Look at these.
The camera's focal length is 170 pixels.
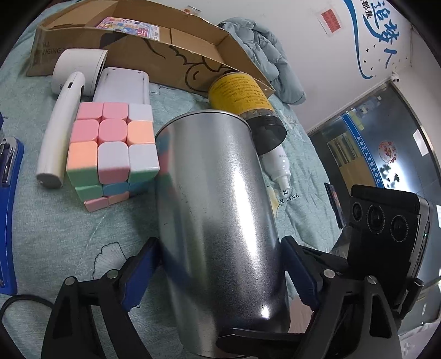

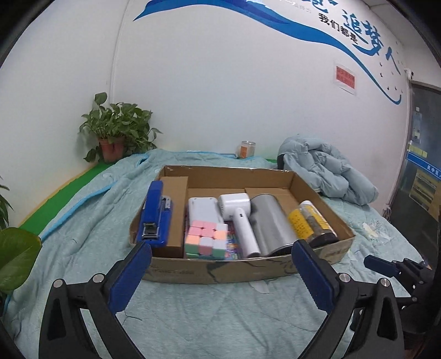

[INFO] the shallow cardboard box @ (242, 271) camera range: 23.3 cm
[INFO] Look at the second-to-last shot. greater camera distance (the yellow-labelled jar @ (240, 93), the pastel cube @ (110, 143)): The yellow-labelled jar
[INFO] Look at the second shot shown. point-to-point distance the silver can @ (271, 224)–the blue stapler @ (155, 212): 19.4 cm
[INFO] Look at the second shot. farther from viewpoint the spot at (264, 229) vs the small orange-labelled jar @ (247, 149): The small orange-labelled jar @ (247, 149)
